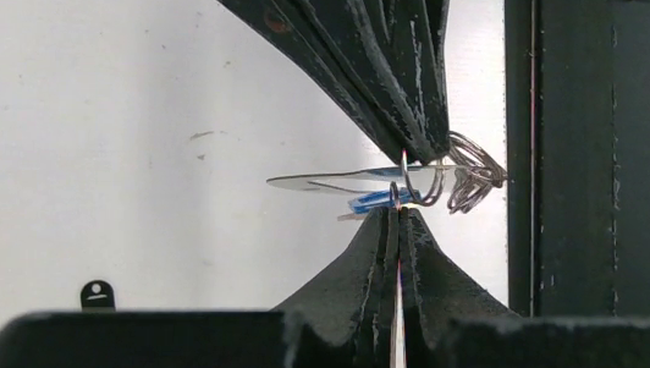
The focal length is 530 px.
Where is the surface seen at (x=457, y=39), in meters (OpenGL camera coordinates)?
(0.104, 0.113, -0.401)

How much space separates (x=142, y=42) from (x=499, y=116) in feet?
0.903

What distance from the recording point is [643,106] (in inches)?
15.70

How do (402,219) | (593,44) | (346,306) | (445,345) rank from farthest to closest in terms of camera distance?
(593,44) → (402,219) → (346,306) → (445,345)

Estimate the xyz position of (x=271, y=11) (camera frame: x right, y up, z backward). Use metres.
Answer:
(-0.011, 0.035, -0.109)

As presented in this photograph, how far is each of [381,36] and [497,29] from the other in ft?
1.059

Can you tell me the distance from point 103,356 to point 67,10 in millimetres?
436

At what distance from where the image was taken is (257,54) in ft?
1.336

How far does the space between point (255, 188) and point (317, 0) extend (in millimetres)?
313

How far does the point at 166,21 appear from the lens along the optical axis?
409mm

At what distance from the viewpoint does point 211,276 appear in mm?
412

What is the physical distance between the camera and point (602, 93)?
0.401 meters

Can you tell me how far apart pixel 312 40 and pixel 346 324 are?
0.063m

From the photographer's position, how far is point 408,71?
126 millimetres

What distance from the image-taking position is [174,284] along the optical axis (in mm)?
413

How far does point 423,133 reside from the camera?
0.433 ft

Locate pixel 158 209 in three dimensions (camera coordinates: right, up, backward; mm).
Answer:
(-120, -18, -412)

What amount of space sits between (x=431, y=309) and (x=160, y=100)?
1.208 ft

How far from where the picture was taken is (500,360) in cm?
3.1

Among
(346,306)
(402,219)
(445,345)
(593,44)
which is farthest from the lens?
(593,44)

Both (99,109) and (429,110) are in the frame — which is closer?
(429,110)

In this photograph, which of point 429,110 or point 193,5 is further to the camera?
point 193,5

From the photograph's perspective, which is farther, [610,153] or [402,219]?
[610,153]
